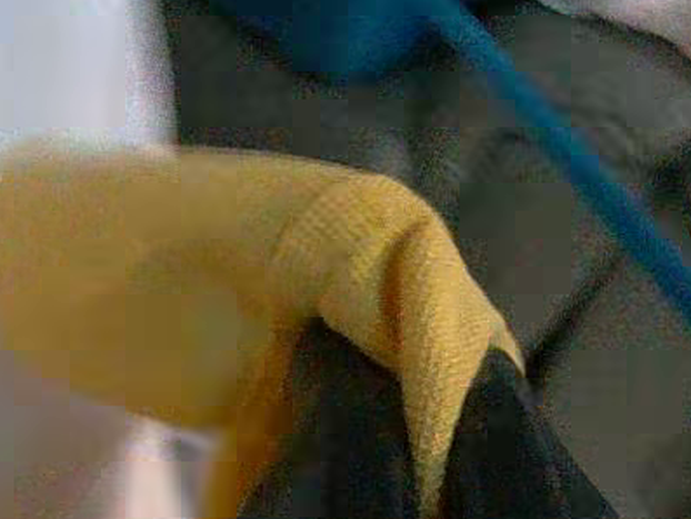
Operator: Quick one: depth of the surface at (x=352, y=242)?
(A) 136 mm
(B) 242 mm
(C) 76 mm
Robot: C
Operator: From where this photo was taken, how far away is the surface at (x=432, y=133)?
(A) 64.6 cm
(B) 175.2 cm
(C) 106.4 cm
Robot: A
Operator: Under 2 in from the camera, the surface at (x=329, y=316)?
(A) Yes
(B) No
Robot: B
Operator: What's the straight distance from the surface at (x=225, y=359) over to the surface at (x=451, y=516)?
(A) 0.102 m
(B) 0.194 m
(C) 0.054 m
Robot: C
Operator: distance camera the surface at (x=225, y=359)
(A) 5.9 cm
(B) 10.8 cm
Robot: B
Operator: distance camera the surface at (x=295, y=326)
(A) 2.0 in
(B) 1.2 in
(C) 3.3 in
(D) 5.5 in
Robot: C
